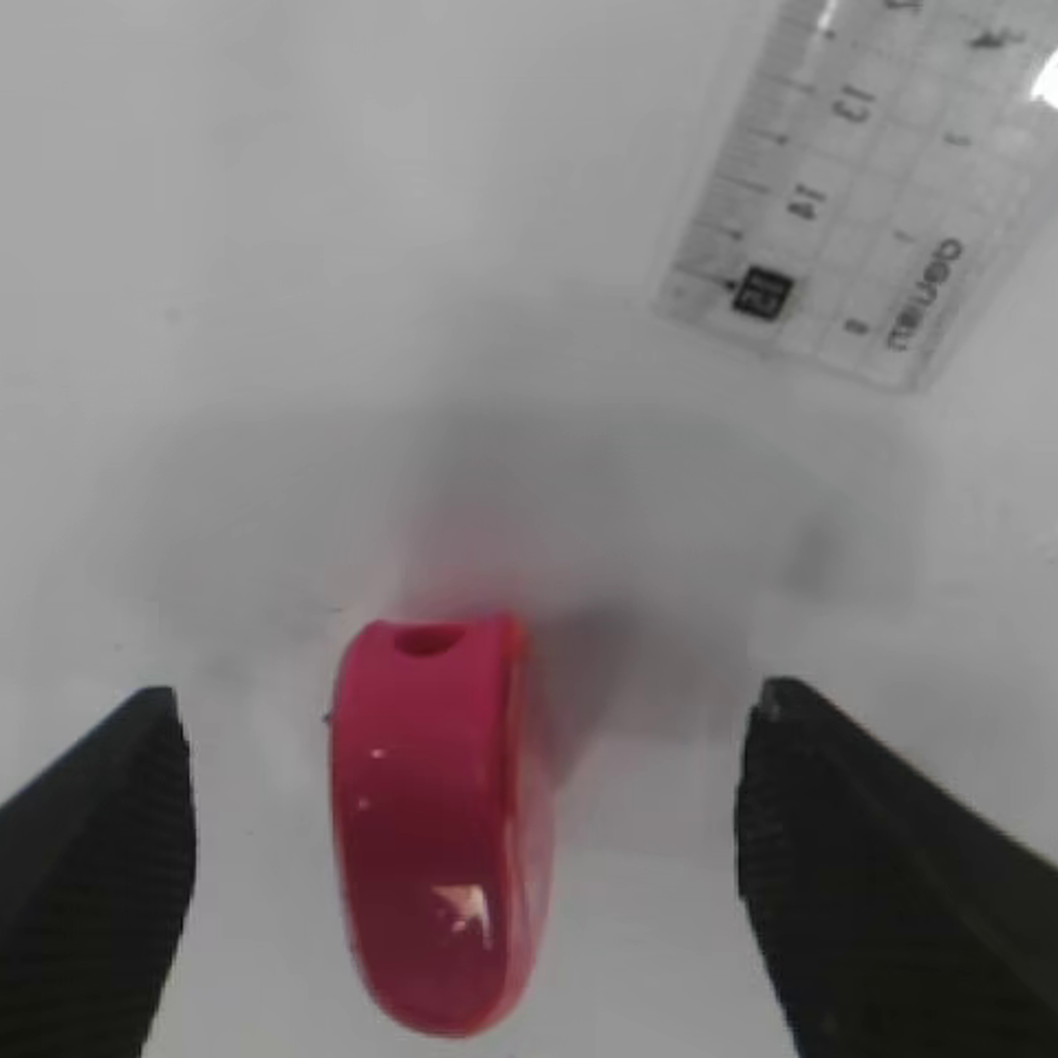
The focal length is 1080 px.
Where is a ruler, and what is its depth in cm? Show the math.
Location: (902, 126)
Endpoints: (748, 91), (1025, 216)
Size in the image = √((1025 − 748)² + (216 − 91)²) = 304 px
True size ≈ 3.1 cm
Distance = focal length × true size ÷ size in the image = 1080 × 3.1 ÷ 304 = 11.0 cm
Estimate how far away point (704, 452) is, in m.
0.125
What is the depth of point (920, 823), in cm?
8.7
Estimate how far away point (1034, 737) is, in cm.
13.2
